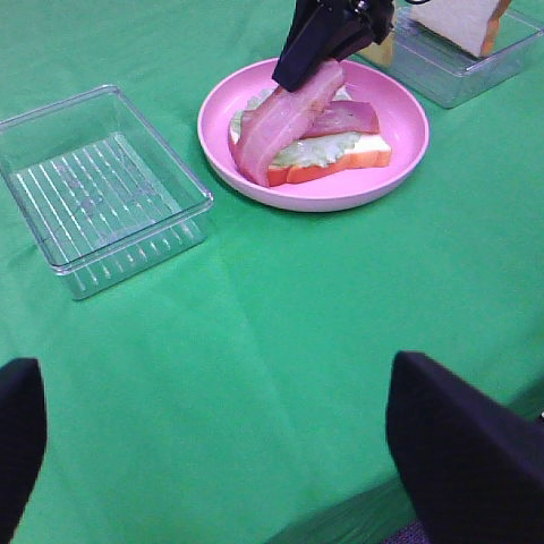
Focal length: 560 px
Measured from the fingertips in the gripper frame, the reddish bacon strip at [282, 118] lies six centimetres right, one centimetre up and thirty-nine centimetres forward.
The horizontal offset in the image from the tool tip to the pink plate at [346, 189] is twelve centimetres right.
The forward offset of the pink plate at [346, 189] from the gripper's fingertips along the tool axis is thirty-eight centimetres.
